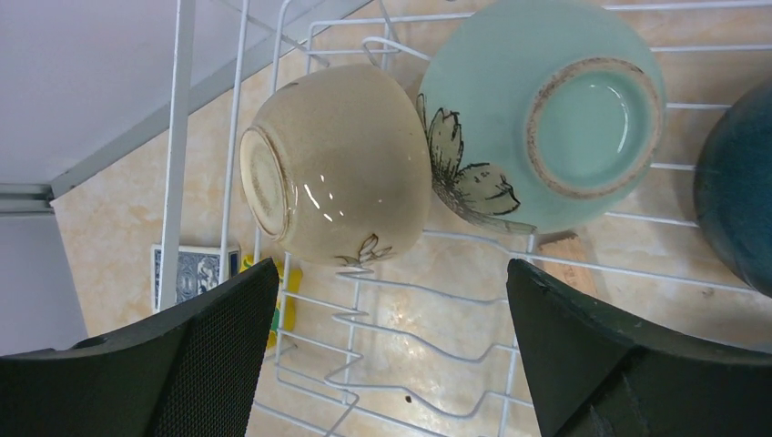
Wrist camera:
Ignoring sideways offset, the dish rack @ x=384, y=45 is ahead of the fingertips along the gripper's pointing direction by 0.200 m.
